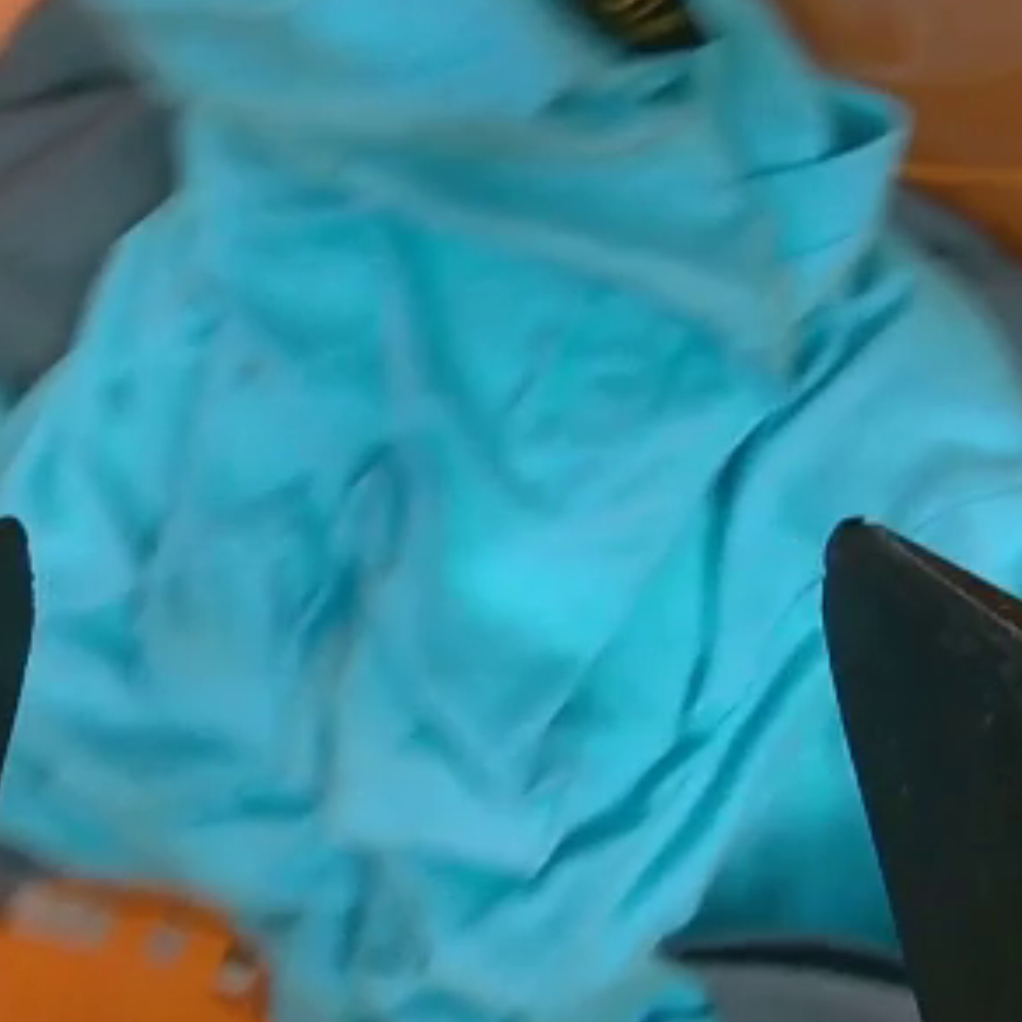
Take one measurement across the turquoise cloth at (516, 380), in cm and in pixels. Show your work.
Physical span: about 21.4 cm
Opposite edges: (46, 857), (818, 75)
Span in pixels = sqrt((818 - 46)^2 + (857 - 75)^2) = 1099 px
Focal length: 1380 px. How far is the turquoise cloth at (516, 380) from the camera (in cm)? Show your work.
Distance from the camera = focal length * physical span / span in pixels = 1380 * 21.4 / 1099 = 26.9 cm
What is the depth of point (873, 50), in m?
0.232
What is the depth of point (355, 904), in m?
0.271
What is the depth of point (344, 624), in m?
0.259
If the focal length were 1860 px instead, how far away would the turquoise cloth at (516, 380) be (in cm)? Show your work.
Distance from the camera = focal length * physical span / span in pixels = 1860 * 21.4 / 1099 = 36.2 cm
